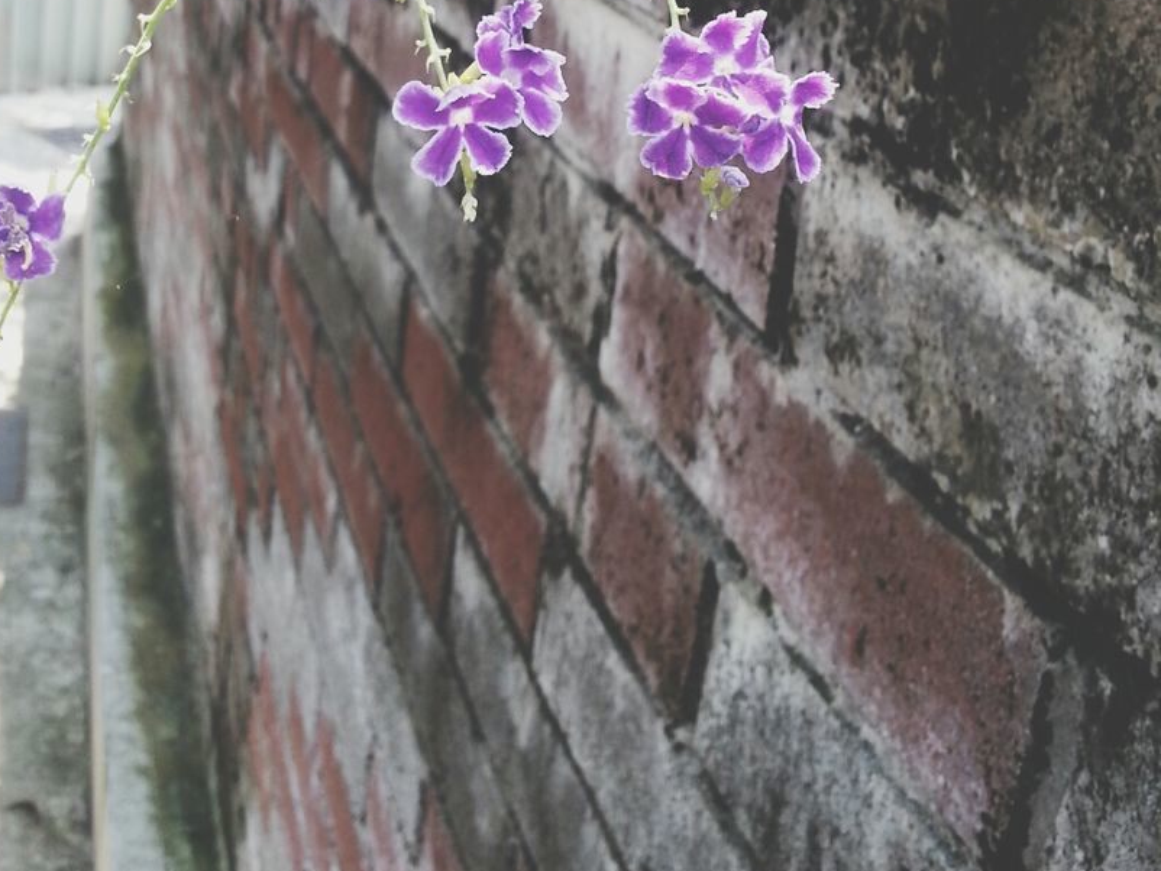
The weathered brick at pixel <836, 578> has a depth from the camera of 18.6 in.
